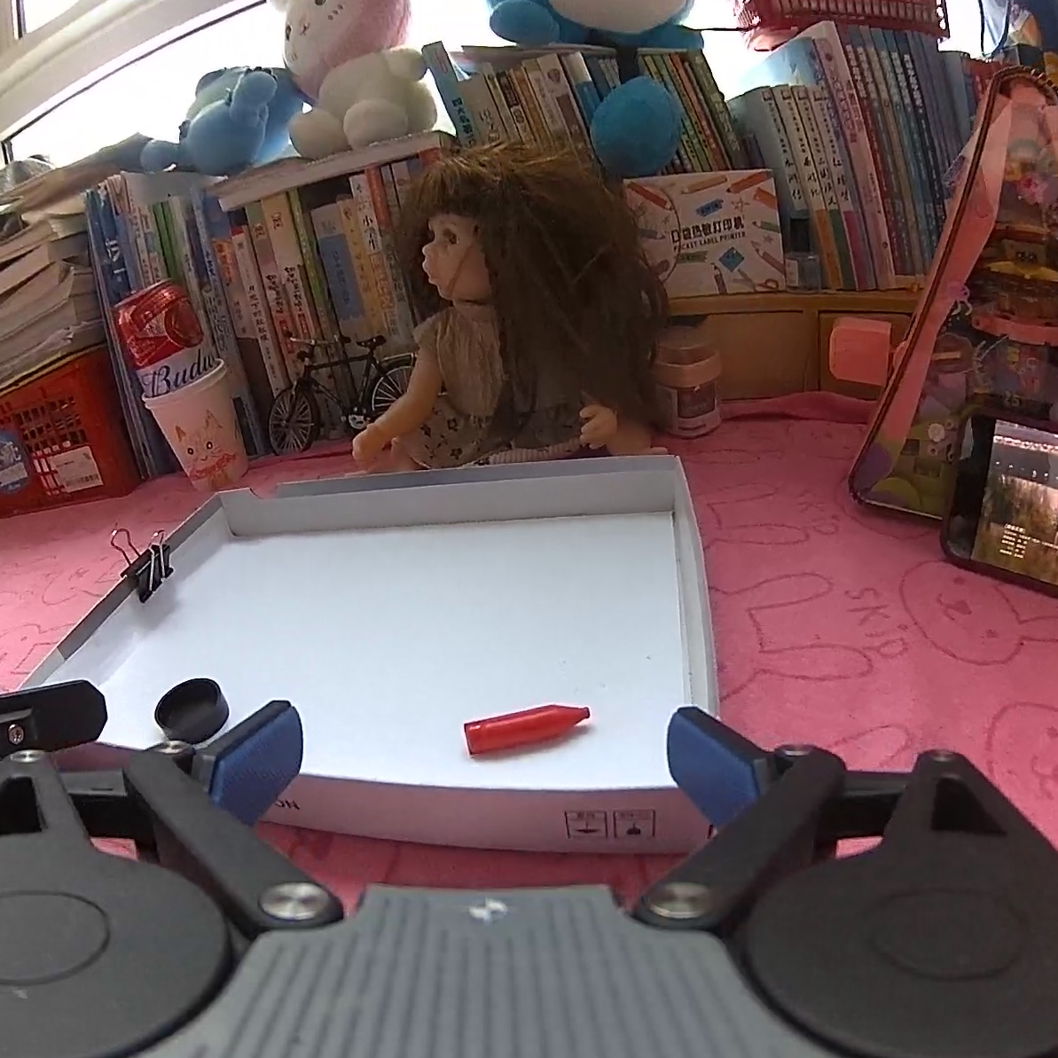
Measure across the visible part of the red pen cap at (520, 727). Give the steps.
Actual size ≈ 4.6 cm
Edge pixels: (465, 739), (589, 714)
Apparent size = √((589 − 465)² + (739 − 714)²) = 126 px
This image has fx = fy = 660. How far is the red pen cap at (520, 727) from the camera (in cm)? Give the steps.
Depth = focal length × actual size ÷ apparent size = 660 × 4.6 ÷ 126 = 24.1 cm
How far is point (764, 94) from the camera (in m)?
0.38
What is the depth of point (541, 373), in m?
0.41
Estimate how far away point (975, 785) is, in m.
0.07
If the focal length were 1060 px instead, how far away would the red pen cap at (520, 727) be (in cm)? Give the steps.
Depth = focal length × actual size ÷ apparent size = 1060 × 4.6 ÷ 126 = 38.7 cm
